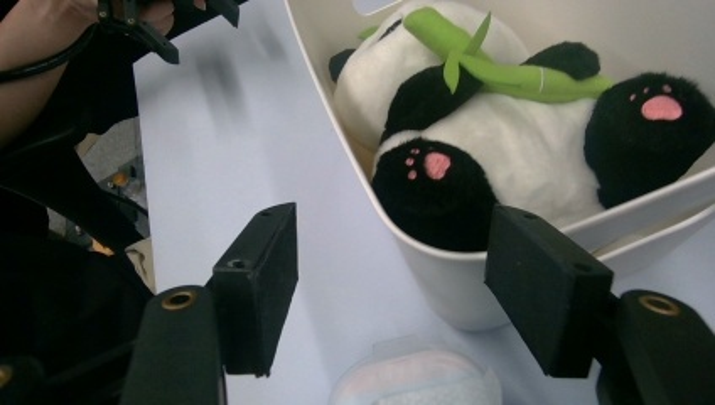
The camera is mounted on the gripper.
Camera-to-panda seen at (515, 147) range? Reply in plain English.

The camera sees the panda seen at (515, 147) at a depth of 17.5 cm.

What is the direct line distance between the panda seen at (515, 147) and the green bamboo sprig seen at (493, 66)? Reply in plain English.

Measured in 3D, the distance from the panda seen at (515, 147) to the green bamboo sprig seen at (493, 66) is 4.5 cm.

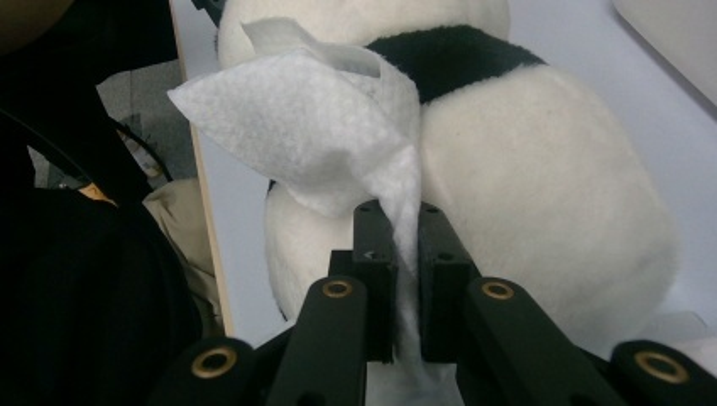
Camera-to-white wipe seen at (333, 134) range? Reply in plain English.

The camera sees the white wipe seen at (333, 134) at a depth of 9.5 cm.

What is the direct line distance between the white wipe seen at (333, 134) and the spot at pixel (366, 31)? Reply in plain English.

Measured in 3D, the distance from the white wipe seen at (333, 134) to the spot at pixel (366, 31) is 7.8 cm.

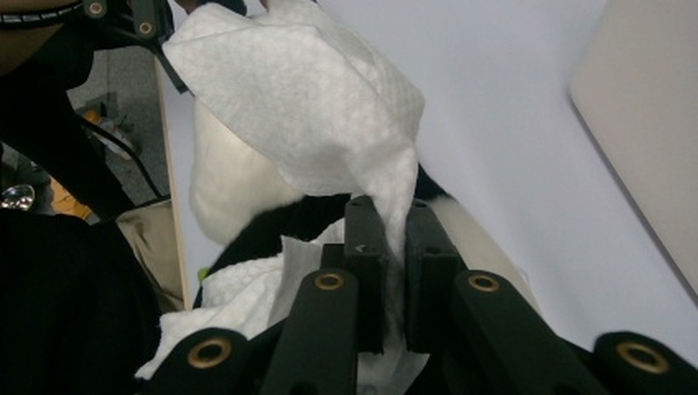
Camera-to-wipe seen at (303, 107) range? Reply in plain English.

The camera sees the wipe seen at (303, 107) at a depth of 10.0 cm.

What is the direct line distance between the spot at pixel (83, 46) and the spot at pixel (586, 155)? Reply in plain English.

Measured in 3D, the distance from the spot at pixel (83, 46) to the spot at pixel (586, 155) is 48.5 cm.

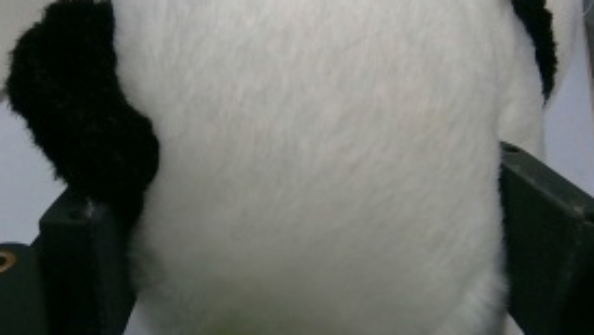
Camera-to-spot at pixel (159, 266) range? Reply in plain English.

The camera sees the spot at pixel (159, 266) at a depth of 8.1 cm.

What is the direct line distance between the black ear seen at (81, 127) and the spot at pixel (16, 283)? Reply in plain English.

Measured in 3D, the distance from the black ear seen at (81, 127) to the spot at pixel (16, 283) is 3.1 cm.

